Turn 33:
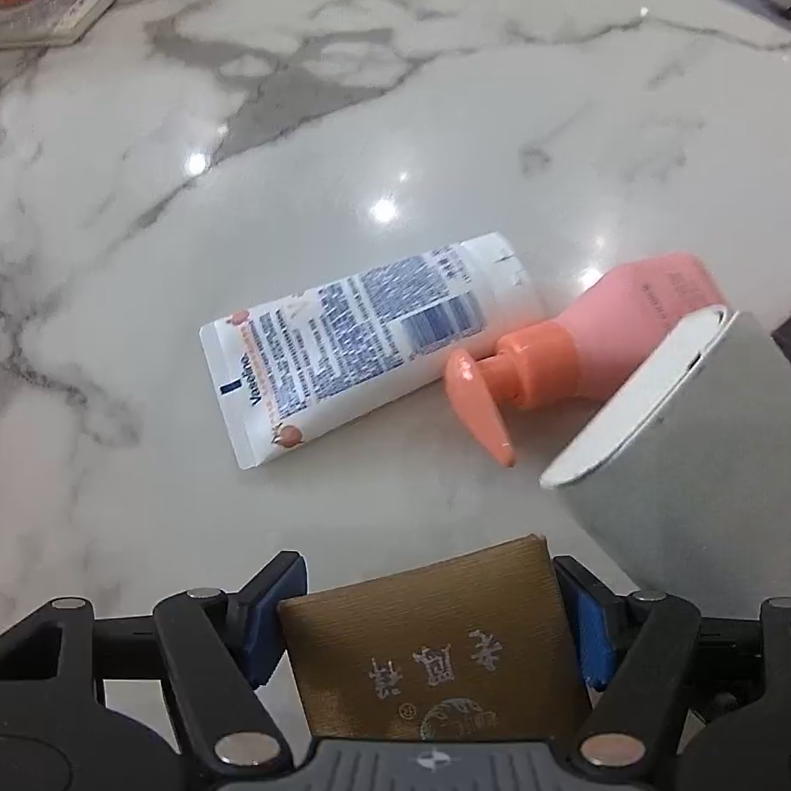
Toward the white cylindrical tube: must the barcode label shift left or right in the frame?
left

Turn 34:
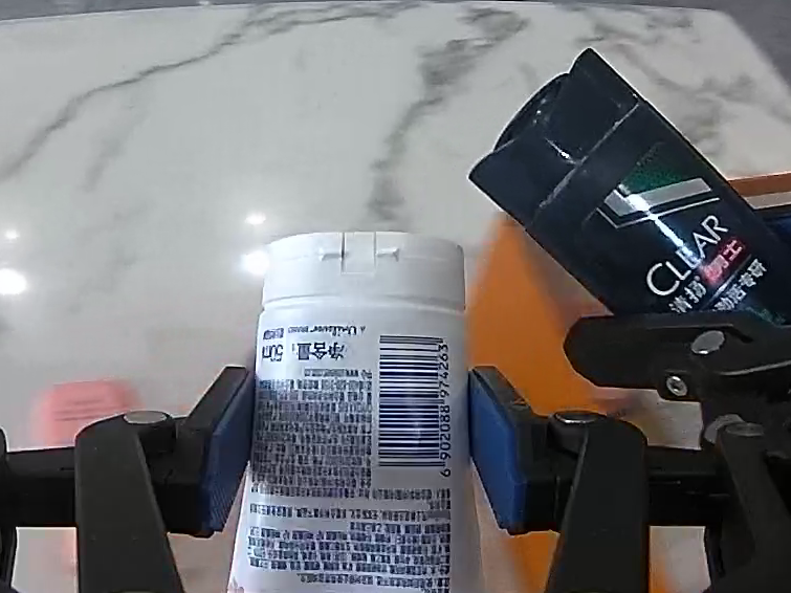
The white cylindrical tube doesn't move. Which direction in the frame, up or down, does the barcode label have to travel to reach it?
down

